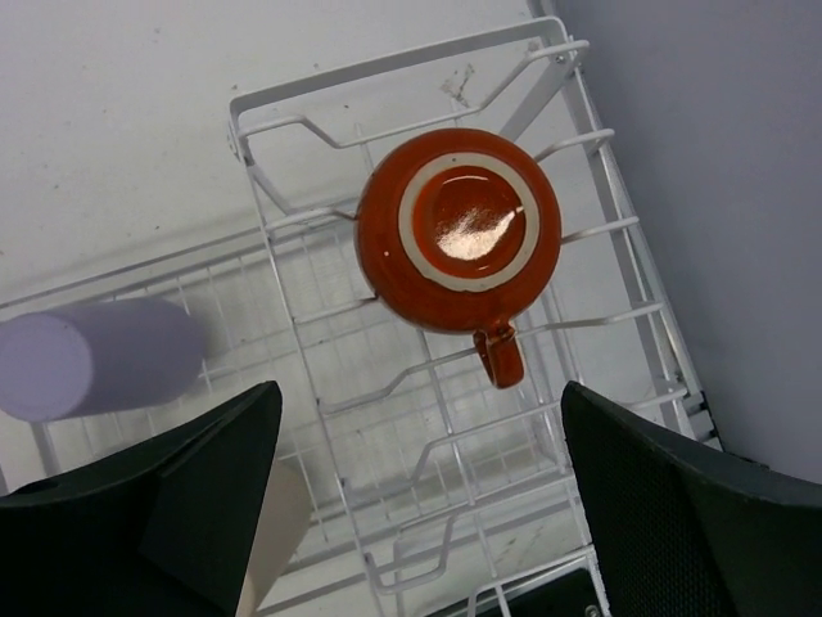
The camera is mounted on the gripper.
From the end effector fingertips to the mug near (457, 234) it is 6.0 cm.
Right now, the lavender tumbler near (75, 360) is 22.3 cm from the gripper tips.
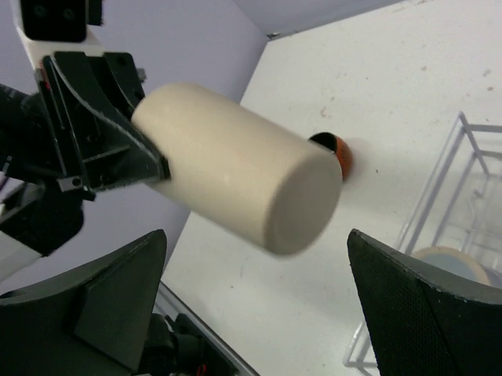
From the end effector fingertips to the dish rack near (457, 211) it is 33.4 cm.
